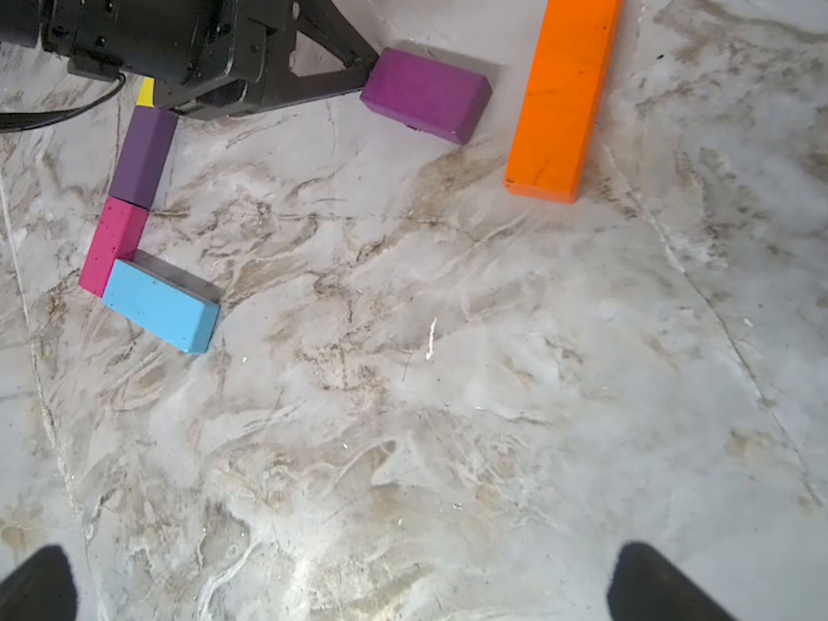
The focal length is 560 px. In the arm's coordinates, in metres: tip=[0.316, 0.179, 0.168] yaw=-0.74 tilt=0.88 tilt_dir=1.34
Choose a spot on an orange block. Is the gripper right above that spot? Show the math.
Orange block: pixel (568, 77)
Where the gripper would land: (543, 491)
Error right in the picture ≈ 0.028 m
Error up in the picture ≈ 0.154 m
Picture right, in the arm's axes = (cos(yaw), sin(yaw)) = (cos(-0.74), sin(-0.74)) = (0.738, -0.674)
Picture up, in the arm's axes = (-sin(yaw), cos(yaw)) = (0.674, 0.738)
Move = error right × picture right + error up × picture up = 0.028 × (0.738, -0.674) + 0.154 × (0.674, 0.738) = (0.124, 0.095) m
Goal = tip + move = (0.316, 0.179) + (0.124, 0.095) = (0.440, 0.274) m
Distance to move = √(0.124² + 0.095²) = 0.156 m
Lined up (within 0.02 m)? 0.156 ≥ 0.02, so no
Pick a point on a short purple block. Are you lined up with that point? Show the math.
Short purple block: pixel (431, 94)
Where the gripper would land: (543, 491)
Error right in the picture ≈ -0.032 m
Error up in the picture ≈ 0.163 m
Picture right, in the arm's axes = (cos(yaw), sin(yaw)) = (cos(-0.74), sin(-0.74)) = (0.738, -0.674)
Picture up, in the arm's axes = (-sin(yaw), cos(yaw)) = (0.674, 0.738)
Move = error right × picture right + error up × picture up = -0.032 × (0.738, -0.674) + 0.163 × (0.674, 0.738) = (0.086, 0.142) m
Goal = tip + move = (0.316, 0.179) + (0.086, 0.142) = (0.402, 0.321) m
Distance to move = √(0.086² + 0.142²) = 0.166 m
Lined up (within 0.02 m)? 0.166 ≥ 0.02, so no
